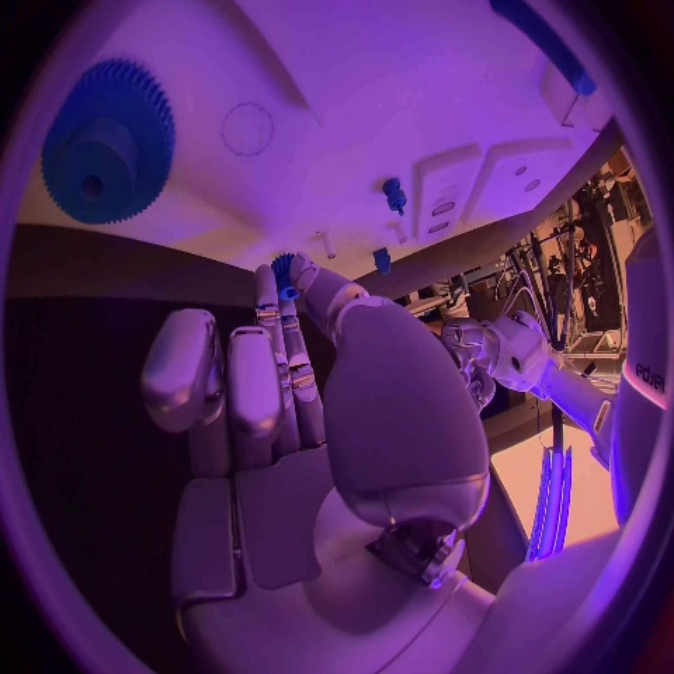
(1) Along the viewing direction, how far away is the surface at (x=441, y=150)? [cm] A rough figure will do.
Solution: about 9 cm
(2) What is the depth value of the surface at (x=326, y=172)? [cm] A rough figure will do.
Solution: about 10 cm
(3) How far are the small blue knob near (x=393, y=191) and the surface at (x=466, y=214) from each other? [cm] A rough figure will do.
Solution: about 12 cm
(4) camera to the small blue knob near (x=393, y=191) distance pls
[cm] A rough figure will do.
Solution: about 11 cm
